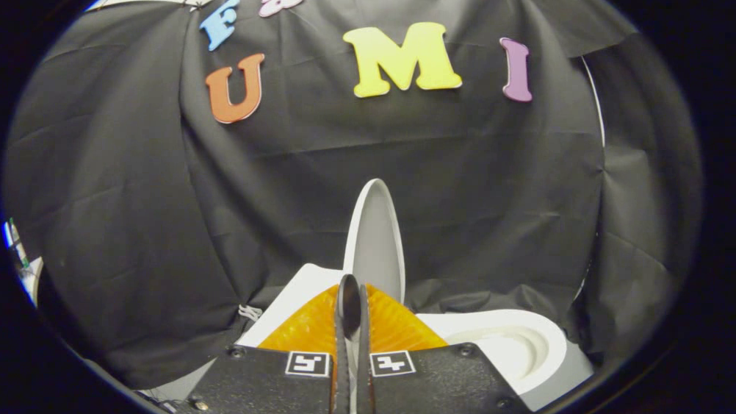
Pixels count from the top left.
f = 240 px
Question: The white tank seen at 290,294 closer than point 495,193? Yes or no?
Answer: yes

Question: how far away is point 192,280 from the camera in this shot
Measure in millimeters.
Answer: It's roughly 979 mm from the lens.

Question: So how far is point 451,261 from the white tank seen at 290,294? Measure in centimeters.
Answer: approx 82.0 cm

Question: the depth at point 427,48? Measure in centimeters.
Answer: About 67.6 cm from the camera.

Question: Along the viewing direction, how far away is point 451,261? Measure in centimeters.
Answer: Roughly 104.6 cm from the viewpoint.

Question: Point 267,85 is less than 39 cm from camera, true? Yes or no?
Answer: no

